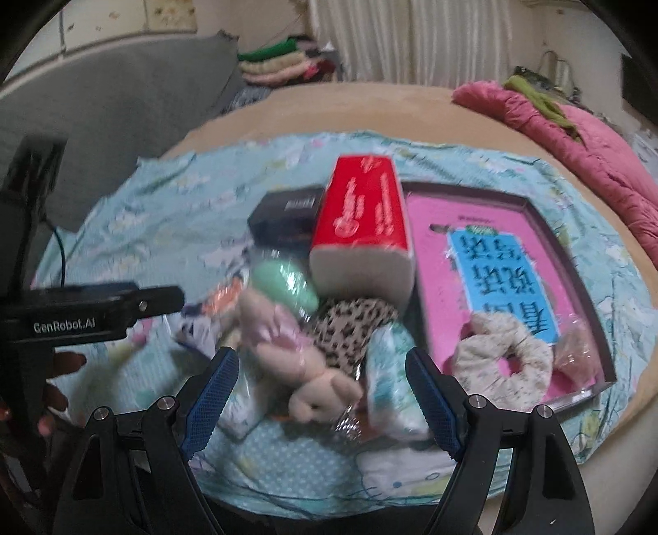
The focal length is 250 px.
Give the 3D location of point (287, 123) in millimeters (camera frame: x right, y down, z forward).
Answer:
(-113, -487, 667)

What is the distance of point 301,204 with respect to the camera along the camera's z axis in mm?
255

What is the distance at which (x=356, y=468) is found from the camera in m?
0.146

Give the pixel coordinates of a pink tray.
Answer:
(527,207)

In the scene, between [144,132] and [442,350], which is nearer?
[442,350]

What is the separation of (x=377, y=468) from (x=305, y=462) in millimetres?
53

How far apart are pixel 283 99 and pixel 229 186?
3.009 feet

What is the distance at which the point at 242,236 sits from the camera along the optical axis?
0.336m

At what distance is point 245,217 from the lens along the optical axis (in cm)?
36.3

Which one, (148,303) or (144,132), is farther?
(144,132)

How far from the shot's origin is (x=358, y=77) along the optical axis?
2.005m

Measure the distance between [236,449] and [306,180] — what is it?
1.337 feet

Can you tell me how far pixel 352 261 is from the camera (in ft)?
0.578

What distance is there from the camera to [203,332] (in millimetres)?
174

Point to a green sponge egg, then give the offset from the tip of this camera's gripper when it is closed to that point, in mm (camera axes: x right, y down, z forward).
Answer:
(287, 283), offset (-29, -35, 60)

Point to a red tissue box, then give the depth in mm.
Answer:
(362, 222), 185 mm

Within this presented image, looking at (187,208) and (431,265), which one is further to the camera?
(187,208)

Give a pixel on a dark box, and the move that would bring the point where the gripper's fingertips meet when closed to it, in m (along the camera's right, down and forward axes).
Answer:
(287, 214), offset (-0.037, -0.103, 0.115)

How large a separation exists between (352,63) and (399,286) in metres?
2.818

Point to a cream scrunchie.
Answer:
[501,362]

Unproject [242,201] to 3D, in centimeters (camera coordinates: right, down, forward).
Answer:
(-13.6, -13.3, 39.3)

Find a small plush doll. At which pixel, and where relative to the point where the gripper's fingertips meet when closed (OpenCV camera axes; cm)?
[287, 350], offset (-2.2, 0.3, 1.4)

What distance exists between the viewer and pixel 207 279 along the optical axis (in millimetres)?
282
